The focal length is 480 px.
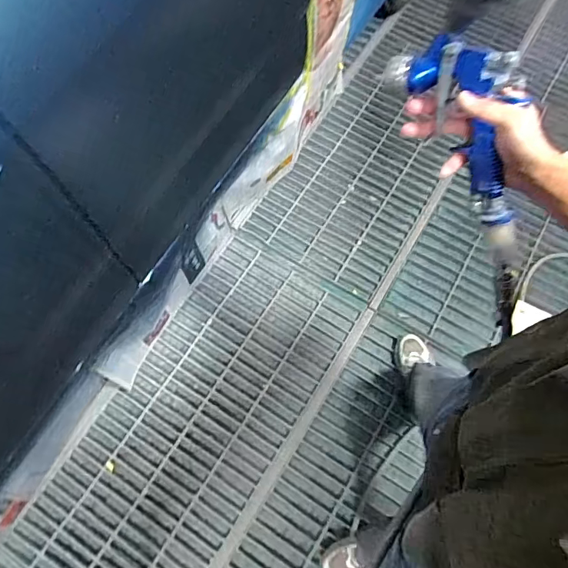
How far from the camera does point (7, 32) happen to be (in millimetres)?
783

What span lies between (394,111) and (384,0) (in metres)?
0.43

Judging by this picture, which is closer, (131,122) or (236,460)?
(131,122)

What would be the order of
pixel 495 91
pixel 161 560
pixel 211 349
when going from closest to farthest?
pixel 495 91 < pixel 161 560 < pixel 211 349

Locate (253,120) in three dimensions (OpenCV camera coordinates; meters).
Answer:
(-0.087, -0.466, 1.355)

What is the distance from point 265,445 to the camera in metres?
1.43

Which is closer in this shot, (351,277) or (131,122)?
(131,122)

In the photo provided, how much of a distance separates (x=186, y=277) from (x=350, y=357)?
581 mm

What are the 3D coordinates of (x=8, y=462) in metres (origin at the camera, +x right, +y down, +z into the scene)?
(-0.644, 0.417, 1.121)

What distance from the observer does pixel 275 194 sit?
1.75 metres

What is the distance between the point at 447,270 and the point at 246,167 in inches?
30.77

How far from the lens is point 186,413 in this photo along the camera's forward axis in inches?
57.23

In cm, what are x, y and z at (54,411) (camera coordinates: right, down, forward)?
(-56.4, 31.3, 117.3)

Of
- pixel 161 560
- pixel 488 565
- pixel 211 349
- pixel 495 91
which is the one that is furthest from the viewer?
pixel 211 349

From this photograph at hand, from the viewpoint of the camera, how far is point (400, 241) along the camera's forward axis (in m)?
1.68

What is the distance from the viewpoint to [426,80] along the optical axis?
496 mm

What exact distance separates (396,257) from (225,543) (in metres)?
1.04

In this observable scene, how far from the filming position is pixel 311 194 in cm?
174.0

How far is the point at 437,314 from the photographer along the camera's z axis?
1.58 meters

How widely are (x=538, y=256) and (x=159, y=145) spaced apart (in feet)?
4.30

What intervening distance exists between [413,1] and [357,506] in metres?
2.09

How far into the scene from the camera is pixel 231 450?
1418 mm

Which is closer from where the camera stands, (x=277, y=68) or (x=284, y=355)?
(x=277, y=68)
